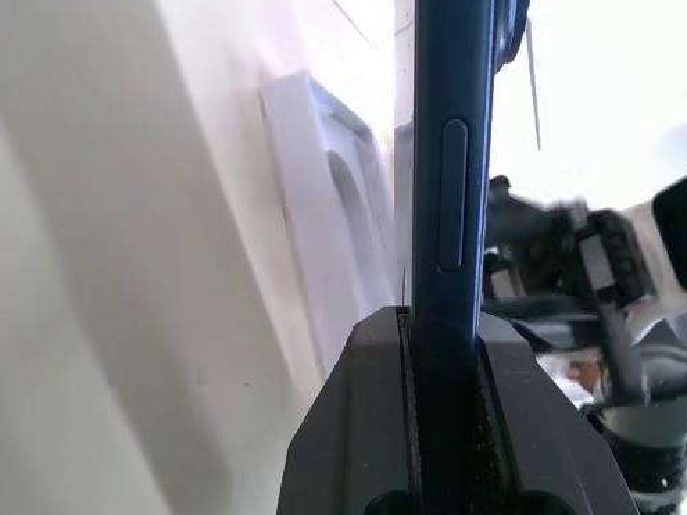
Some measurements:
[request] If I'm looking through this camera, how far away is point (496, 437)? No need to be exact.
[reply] 62 millimetres
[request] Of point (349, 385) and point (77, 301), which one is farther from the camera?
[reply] Point (77, 301)
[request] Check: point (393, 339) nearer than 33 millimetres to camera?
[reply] No
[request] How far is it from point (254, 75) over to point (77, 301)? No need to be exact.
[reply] 143 millimetres
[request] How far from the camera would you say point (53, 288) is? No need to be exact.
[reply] 114 millimetres
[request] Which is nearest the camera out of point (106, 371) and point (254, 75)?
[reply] Point (106, 371)
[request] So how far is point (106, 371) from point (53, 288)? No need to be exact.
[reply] 21 millimetres
